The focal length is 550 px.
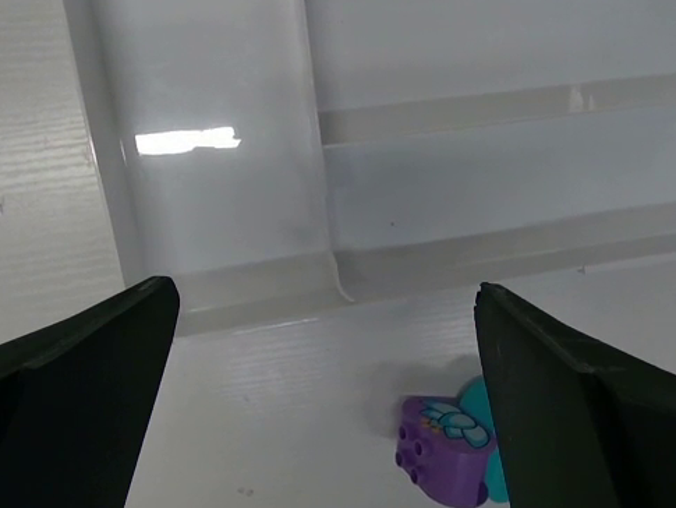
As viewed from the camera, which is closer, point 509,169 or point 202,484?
point 509,169

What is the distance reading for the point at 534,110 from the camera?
0.30m

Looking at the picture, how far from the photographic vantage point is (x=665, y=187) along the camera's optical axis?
0.33m

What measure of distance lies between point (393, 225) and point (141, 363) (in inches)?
7.84

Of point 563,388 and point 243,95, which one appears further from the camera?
point 243,95

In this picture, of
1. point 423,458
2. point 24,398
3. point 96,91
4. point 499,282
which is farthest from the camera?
point 499,282

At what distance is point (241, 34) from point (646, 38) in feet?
0.74

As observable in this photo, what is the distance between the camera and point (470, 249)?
31.7cm

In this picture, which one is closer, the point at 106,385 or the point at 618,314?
the point at 106,385

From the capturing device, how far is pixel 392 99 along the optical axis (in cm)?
29.1

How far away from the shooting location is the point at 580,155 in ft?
1.03

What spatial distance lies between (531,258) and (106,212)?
240 mm

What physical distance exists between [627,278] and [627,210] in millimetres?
45

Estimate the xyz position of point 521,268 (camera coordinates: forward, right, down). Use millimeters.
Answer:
(325, 109, 9)

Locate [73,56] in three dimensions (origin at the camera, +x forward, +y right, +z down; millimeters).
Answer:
(267, -132, -98)

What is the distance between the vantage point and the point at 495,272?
32.3 cm

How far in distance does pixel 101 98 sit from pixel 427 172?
0.17 metres

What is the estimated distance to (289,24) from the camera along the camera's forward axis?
277 mm

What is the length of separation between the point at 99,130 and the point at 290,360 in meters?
0.16

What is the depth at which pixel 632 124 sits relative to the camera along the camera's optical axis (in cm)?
31.4

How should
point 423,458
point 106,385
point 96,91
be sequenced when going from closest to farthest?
point 106,385 → point 96,91 → point 423,458

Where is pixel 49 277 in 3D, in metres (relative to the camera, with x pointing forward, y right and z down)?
(0.291, -0.153, 0.012)

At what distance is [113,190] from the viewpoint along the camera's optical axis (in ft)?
0.93
